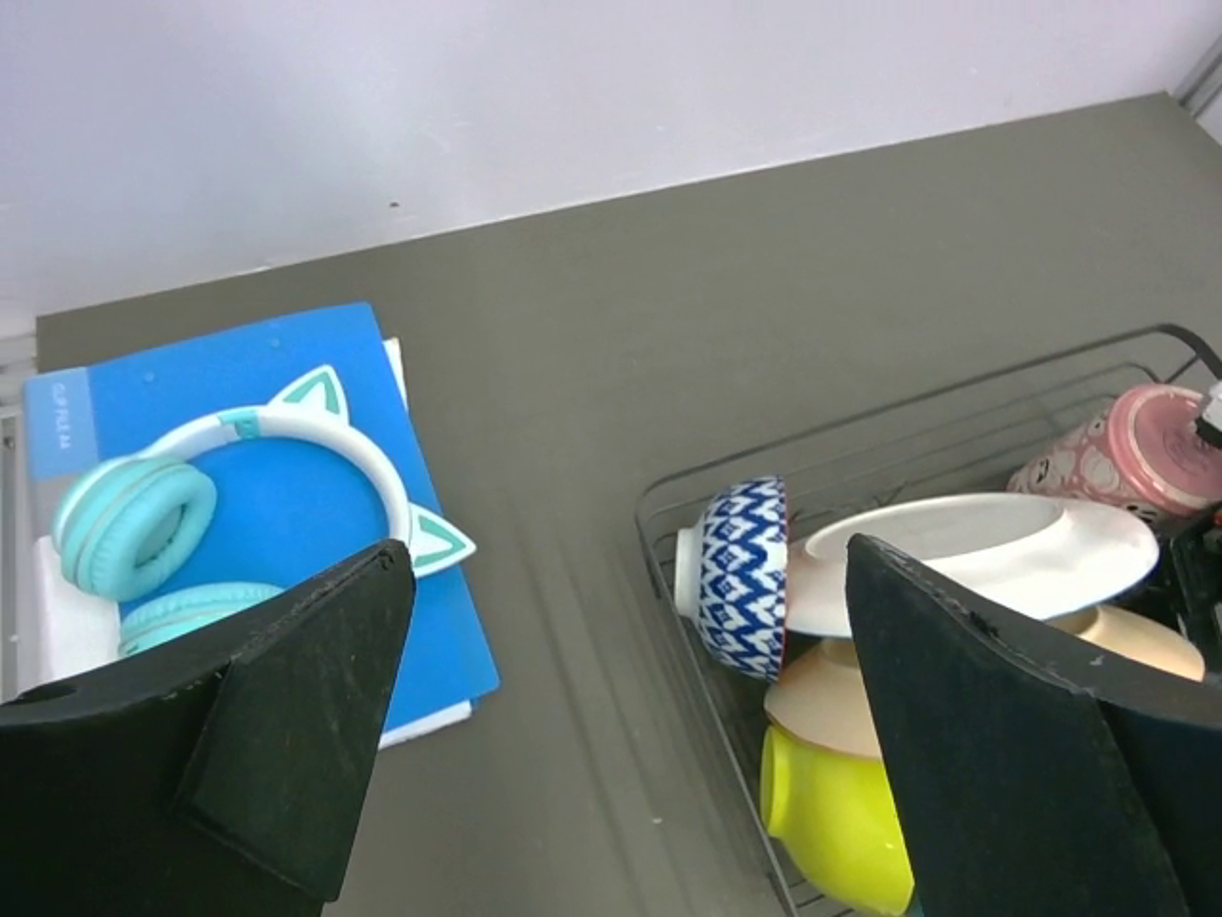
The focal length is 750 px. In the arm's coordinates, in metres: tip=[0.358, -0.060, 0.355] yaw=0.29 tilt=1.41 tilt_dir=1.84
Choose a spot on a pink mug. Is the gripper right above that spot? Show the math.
Pink mug: at (1138, 459)
Where the gripper would land: (588, 783)
Error right in the picture ≈ 0.297 m
Error up in the picture ≈ 0.150 m
Picture right, in the arm's axes = (cos(yaw), sin(yaw)) = (cos(0.29), sin(0.29)) = (0.958, 0.286)
Picture up, in the arm's axes = (-sin(yaw), cos(yaw)) = (-0.286, 0.958)
Move = error right × picture right + error up × picture up = 0.297 × (0.958, 0.286) + 0.150 × (-0.286, 0.958) = (0.242, 0.229) m
New position = tip + move = (0.358, -0.060) + (0.242, 0.229) = (0.600, 0.169) m
Distance to move = √(0.242² + 0.229²) = 0.333 m
Lined up (within 0.02 m)? 0.333 ≥ 0.02, so no
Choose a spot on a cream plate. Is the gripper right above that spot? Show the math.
Cream plate: at (1041, 554)
Where the gripper would land: (588, 783)
Error right in the picture ≈ 0.199 m
Error up in the picture ≈ 0.075 m
Picture right, in the arm's axes = (cos(yaw), sin(yaw)) = (cos(0.29), sin(0.29)) = (0.958, 0.286)
Picture up, in the arm's axes = (-sin(yaw), cos(yaw)) = (-0.286, 0.958)
Move = error right × picture right + error up × picture up = 0.199 × (0.958, 0.286) + 0.075 × (-0.286, 0.958) = (0.169, 0.129) m
New position = tip + move = (0.358, -0.060) + (0.169, 0.129) = (0.527, 0.069) m
Distance to move = √(0.169² + 0.129²) = 0.213 m
Lined up (within 0.02 m)? 0.213 ≥ 0.02, so no
